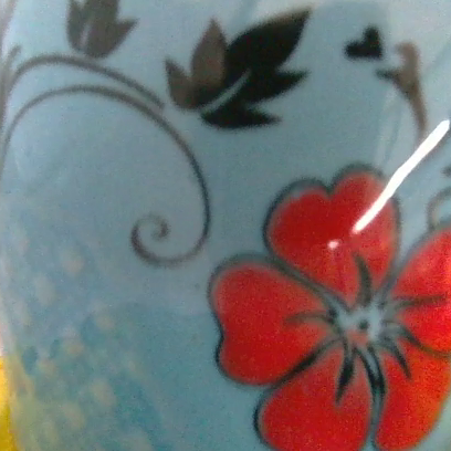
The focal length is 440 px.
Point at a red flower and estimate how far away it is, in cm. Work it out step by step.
Location: (350, 334)
Edge pixels: (272, 447), (397, 217)
Apparent span = √((397 − 272)² + (447 − 217)²) = 262 px
Real span ≈ 3.1 cm
Distance from the camera = focal length × real span / apparent span = 440 × 3.1 / 262 = 5.2 cm
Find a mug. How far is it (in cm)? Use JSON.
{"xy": [282, 165], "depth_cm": 4.9}
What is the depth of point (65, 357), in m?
0.053
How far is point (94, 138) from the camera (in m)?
0.052
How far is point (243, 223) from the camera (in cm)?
5.0
